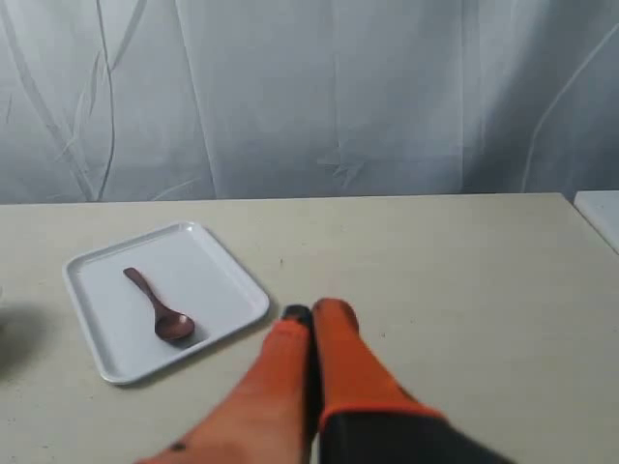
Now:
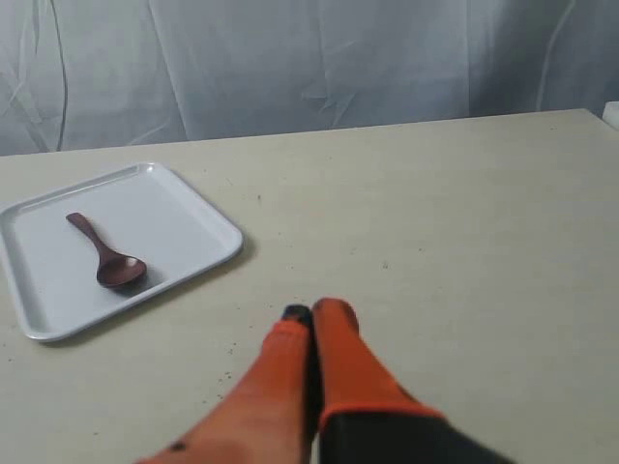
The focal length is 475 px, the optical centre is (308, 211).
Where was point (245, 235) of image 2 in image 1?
[271, 298]
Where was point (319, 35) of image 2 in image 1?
[336, 115]
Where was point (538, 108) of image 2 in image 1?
[522, 188]
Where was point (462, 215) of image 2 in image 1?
[449, 290]
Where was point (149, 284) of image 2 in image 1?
[196, 339]
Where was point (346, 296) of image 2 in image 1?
hidden
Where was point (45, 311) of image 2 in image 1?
[115, 358]
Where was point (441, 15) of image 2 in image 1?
[441, 105]
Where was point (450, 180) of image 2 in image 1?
[441, 256]
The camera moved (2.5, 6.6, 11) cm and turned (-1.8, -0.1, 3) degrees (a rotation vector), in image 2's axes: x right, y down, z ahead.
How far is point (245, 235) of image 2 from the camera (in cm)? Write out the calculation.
Same point in image 1: (271, 298)
Lens distortion: small
Corrected for the turn = (271, 298) rotated by (1.8, 0.1, -3) degrees = (276, 284)
Shift in y = 284 − 235 = 49 px
Pixels from centre = 284 − 211 = 73 px
Depth = (focal length × move down − pixels from centre × move ahead) ÷ shift = (475 × 6.6 − 73 × 11) ÷ 49 = (3135 − 803) ÷ 49 = 2332 ÷ 49 = 47.6 cm
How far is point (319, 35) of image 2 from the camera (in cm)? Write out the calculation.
Same point in image 1: (336, 115)
Lens distortion: small
Corrected for the turn = (336, 115) rotated by (1.8, 0.1, -3) degrees = (332, 98)
Shift in y = 98 − 35 = 63 px
Pixels from centre = 98 − 211 = -113 px
Depth = (focal length × move down − pixels from centre × move ahead) ÷ shift = (475 × 6.6 − (-113) × 11) ÷ 63 = (3135 − (-1243)) ÷ 63 = 4378 ÷ 63 = 69.5 cm
